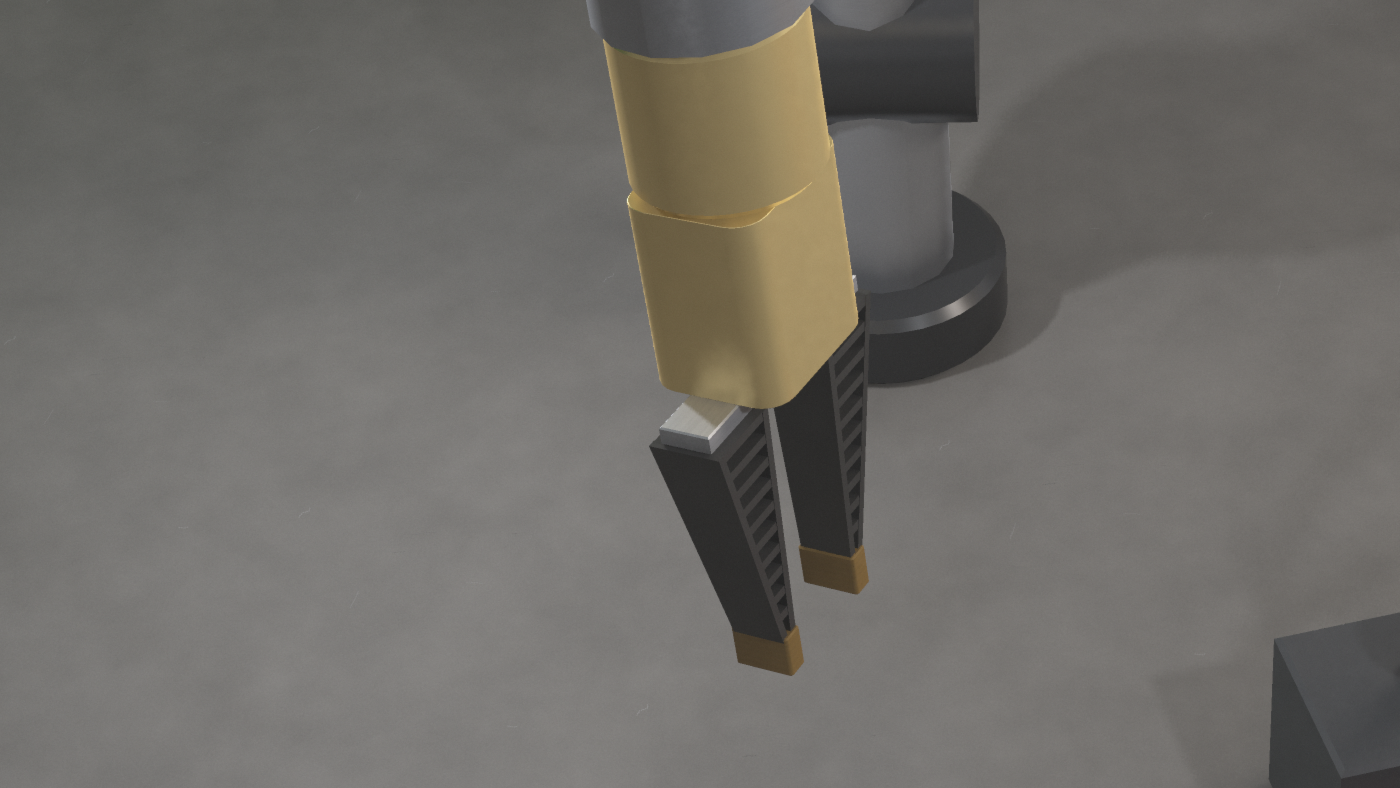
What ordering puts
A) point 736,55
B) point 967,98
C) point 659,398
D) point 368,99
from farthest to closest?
point 368,99, point 659,398, point 967,98, point 736,55

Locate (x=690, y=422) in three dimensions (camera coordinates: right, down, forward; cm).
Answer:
(-0.3, 0.8, 99.4)

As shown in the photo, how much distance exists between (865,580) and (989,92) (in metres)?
0.612

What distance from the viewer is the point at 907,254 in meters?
1.486

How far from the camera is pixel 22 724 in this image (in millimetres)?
1395

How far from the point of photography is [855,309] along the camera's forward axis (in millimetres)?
1019

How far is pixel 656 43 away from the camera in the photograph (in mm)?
931

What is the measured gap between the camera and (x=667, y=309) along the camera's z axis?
99.0 centimetres

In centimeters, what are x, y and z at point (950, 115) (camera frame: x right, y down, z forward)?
(10.1, -11.2, 143.2)

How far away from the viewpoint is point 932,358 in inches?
58.93

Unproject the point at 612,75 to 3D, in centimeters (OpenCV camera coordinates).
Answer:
(-2.4, -8.6, 95.8)

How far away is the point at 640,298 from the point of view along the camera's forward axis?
1.563 meters

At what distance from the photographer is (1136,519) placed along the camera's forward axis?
1432 millimetres

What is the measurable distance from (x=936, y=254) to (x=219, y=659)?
0.344m

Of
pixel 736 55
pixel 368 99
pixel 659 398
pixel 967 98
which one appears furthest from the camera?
pixel 368 99

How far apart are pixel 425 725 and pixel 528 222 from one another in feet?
1.026

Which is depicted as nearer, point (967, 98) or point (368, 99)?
point (967, 98)

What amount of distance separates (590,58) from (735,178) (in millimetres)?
758

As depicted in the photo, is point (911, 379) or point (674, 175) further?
point (911, 379)

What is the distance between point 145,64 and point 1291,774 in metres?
0.721

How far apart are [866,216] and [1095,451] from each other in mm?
136

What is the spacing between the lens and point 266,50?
5.673ft

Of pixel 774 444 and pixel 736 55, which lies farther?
pixel 774 444
